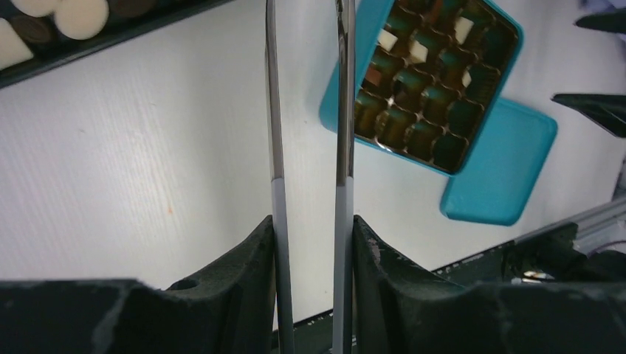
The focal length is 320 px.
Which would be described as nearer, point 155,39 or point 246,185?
point 155,39

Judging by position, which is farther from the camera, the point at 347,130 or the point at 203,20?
the point at 203,20

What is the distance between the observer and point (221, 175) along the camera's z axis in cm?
32.9

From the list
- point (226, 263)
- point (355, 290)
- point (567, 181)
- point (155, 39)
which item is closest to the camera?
point (226, 263)

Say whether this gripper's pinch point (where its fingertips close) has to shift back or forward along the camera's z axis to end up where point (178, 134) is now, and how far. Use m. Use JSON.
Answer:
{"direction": "forward", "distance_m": 0.151}

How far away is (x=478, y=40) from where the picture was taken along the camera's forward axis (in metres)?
0.35

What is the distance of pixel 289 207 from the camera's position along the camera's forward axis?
37.3 cm

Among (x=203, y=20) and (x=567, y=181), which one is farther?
(x=567, y=181)

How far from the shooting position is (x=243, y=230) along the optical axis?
358mm

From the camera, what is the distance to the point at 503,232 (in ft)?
1.81

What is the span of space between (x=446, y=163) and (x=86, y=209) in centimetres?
38.0

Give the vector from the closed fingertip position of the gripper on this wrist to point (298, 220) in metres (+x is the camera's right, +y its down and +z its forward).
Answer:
(-0.021, 0.031, 0.233)

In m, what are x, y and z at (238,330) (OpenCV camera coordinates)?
(-0.017, 0.033, 0.069)

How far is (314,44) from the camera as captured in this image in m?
0.32

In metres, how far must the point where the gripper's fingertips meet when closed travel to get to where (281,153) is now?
0.20

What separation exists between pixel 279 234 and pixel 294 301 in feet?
1.06

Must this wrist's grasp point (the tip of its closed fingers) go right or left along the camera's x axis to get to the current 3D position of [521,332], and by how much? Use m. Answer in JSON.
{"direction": "right", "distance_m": 0.022}

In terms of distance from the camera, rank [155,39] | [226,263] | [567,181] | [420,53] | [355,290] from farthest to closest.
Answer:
[567,181] > [420,53] > [155,39] > [355,290] > [226,263]

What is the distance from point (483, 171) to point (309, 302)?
318 millimetres

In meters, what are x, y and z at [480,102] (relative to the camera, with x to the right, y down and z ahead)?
(0.190, -0.089, 0.371)

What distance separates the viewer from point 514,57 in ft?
1.18

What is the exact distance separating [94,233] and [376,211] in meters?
0.32

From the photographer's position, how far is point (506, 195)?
51.7 cm

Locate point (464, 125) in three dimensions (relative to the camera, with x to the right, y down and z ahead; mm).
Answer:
(173, -62, 375)

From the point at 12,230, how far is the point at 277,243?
28.9 centimetres

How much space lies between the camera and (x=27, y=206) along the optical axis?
0.27 metres

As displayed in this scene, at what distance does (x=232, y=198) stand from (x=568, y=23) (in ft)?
1.71
